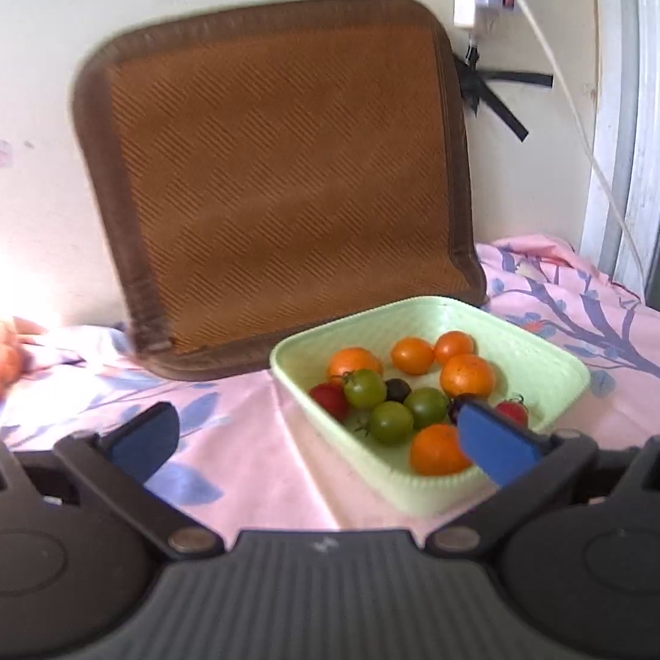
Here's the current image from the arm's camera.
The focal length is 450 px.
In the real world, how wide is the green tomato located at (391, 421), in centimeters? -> 2.9
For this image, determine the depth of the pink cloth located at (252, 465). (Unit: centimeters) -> 26.7
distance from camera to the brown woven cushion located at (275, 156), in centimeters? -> 39.8
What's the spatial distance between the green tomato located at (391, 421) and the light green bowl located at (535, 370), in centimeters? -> 11.6
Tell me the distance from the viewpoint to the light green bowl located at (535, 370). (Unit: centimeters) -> 29.4
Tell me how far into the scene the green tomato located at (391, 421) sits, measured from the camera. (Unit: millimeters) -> 268
